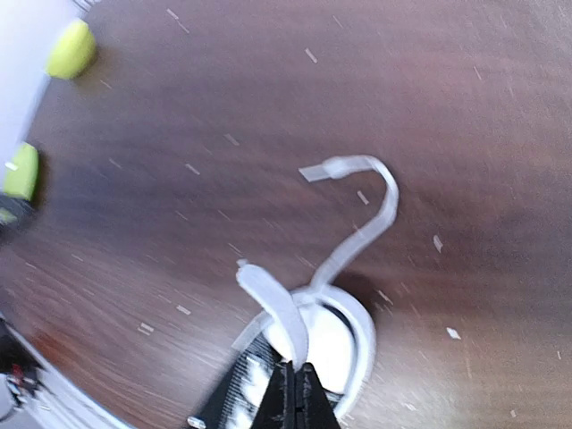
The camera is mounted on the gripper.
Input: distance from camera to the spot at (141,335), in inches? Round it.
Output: 10 in
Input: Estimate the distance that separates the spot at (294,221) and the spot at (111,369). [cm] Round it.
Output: 26 cm
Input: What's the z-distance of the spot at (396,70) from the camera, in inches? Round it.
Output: 10 in
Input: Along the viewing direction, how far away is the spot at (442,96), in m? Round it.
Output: 0.23 m
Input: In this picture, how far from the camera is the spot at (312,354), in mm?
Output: 179 mm
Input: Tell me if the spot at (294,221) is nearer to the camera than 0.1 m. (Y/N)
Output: N
